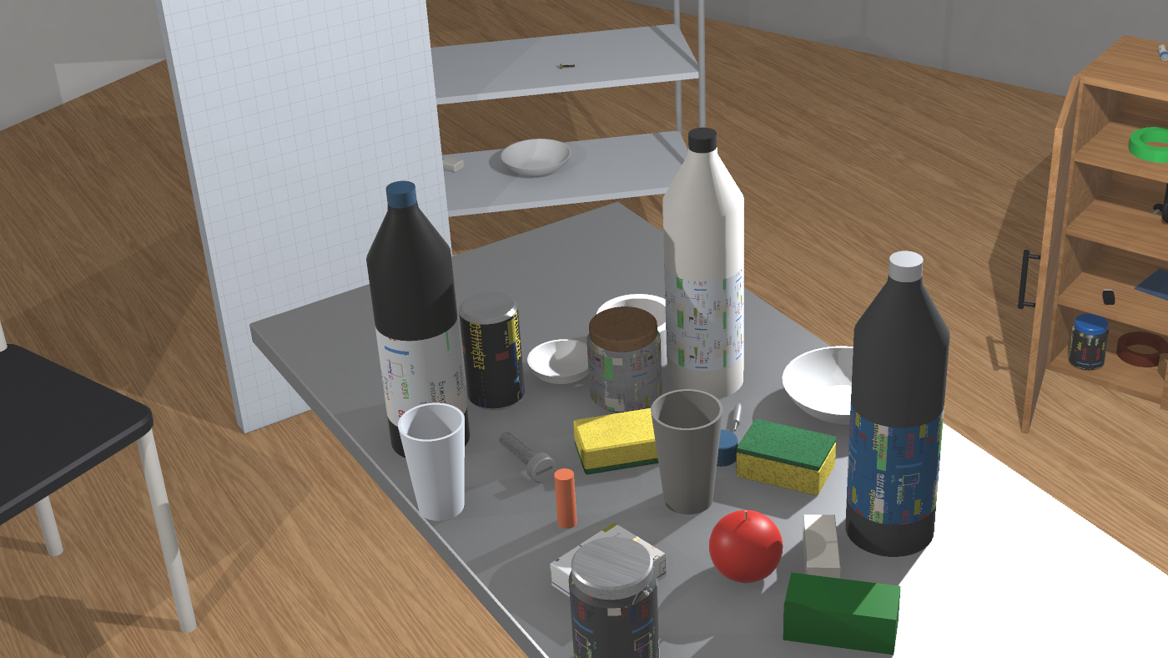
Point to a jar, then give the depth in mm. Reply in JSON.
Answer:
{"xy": [614, 600], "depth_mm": 1419}

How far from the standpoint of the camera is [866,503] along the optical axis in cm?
159.5

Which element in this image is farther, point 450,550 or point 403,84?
point 403,84

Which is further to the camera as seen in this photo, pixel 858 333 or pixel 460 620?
pixel 460 620

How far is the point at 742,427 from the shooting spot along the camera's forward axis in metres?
1.81

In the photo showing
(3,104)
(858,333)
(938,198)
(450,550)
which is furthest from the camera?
(3,104)

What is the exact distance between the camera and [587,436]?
1.76 meters

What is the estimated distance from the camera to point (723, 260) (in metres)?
1.77

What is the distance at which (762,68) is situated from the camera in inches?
195.08

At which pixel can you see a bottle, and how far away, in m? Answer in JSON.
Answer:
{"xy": [897, 415], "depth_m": 1.527}

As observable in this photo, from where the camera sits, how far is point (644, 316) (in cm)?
183.7

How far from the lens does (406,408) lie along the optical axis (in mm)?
1756

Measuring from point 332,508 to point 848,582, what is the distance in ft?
6.04

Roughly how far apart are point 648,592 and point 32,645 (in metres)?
1.83

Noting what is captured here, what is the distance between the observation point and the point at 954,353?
3.57m

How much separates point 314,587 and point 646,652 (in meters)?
1.65

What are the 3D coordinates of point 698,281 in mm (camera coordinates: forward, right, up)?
(1782, 125, 51)

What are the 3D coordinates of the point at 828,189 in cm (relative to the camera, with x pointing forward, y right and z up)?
(425.8, 63.3, 36.3)

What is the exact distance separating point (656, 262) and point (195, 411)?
168.5cm
